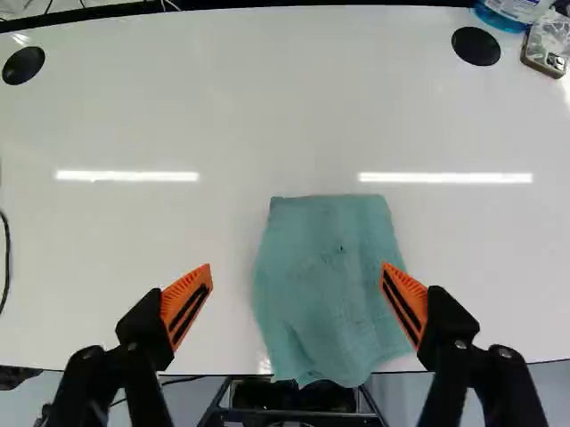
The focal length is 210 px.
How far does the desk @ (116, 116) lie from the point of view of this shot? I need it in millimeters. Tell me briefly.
341 millimetres, roughly.
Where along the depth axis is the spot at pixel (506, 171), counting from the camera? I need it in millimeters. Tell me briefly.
The camera is 315 millimetres from the spot at pixel (506, 171).
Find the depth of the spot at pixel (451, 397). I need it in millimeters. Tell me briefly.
Close to 82 millimetres.
